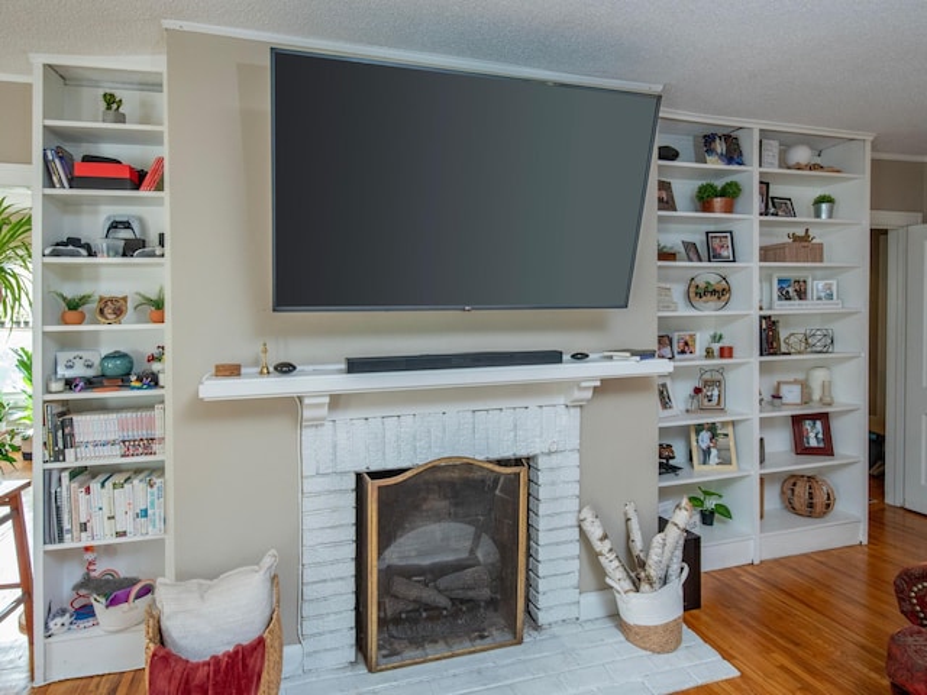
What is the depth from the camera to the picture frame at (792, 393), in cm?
384.0
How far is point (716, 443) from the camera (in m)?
3.56
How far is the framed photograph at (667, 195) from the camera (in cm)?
342.5
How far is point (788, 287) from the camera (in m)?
3.87
